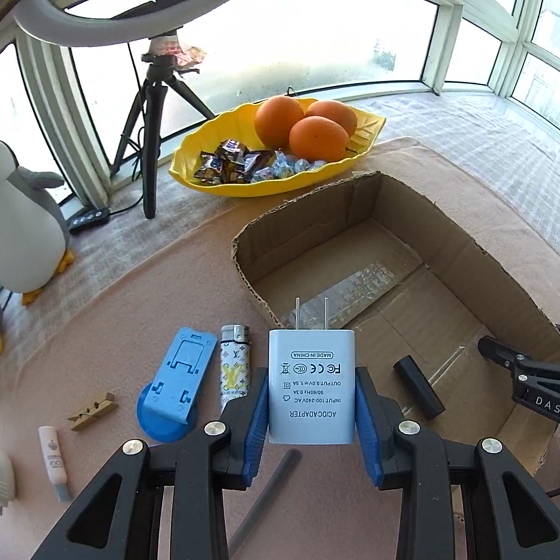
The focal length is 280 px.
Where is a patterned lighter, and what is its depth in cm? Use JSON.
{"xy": [235, 336], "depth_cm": 21.0}
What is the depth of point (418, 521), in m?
0.043
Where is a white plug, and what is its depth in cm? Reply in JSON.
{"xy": [311, 362], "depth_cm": 10.8}
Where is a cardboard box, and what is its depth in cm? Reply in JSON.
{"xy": [404, 278], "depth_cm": 25.0}
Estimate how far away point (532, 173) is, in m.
0.432
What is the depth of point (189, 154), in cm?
29.1
